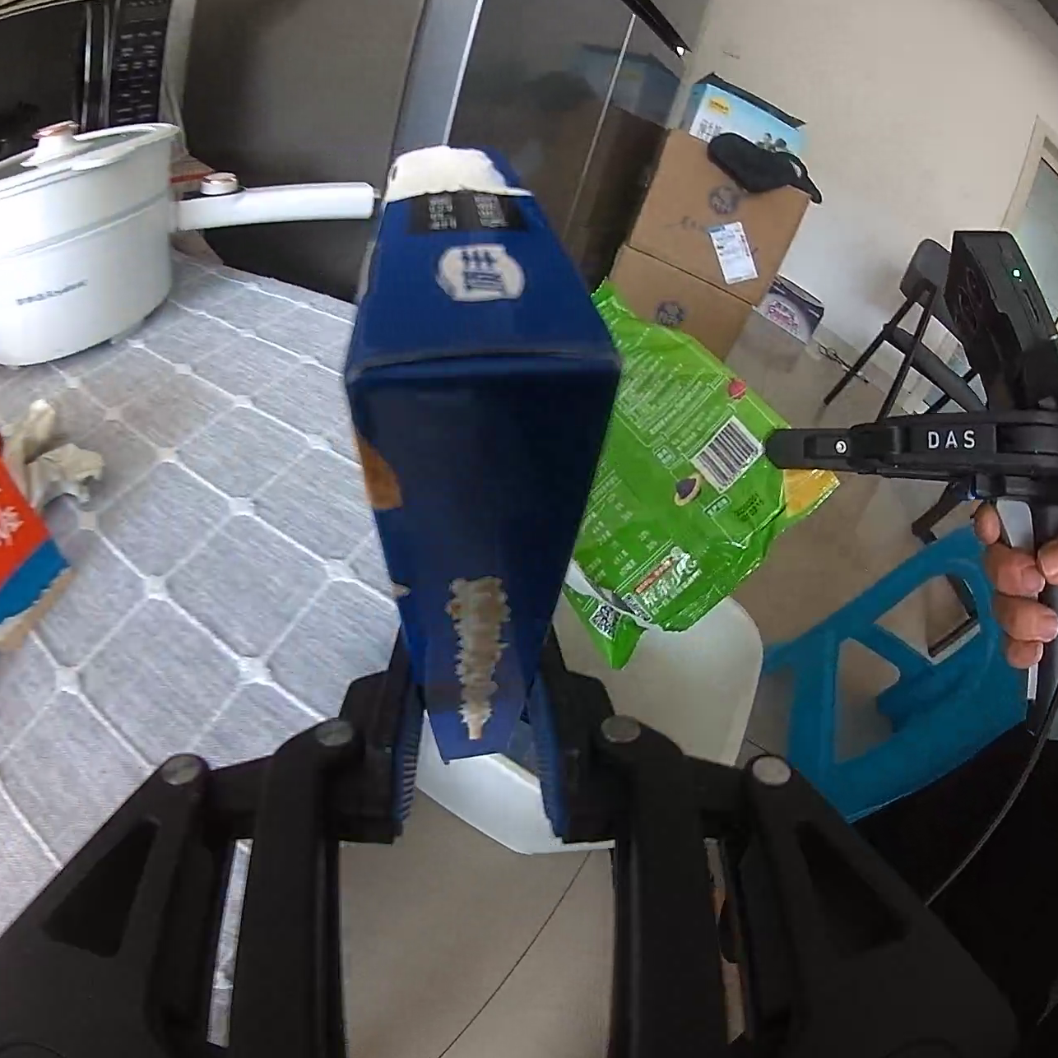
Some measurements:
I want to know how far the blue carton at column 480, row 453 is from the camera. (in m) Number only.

0.055

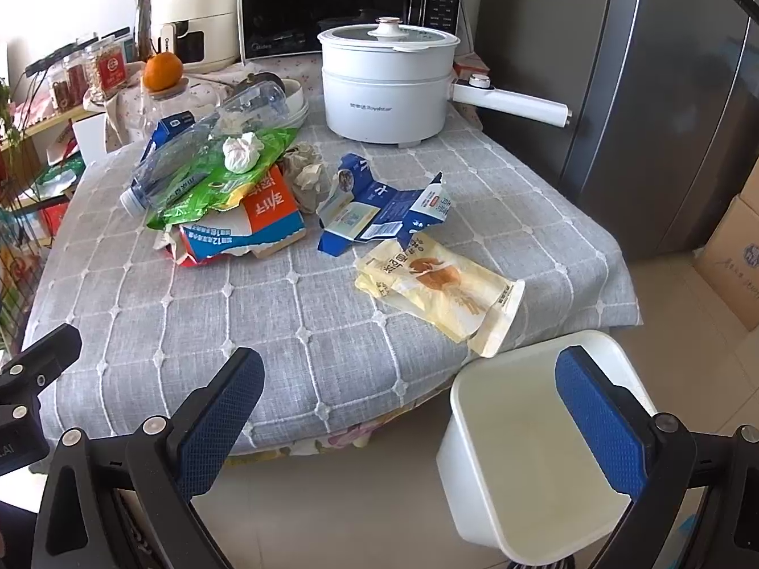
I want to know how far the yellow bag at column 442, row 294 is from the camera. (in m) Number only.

0.315

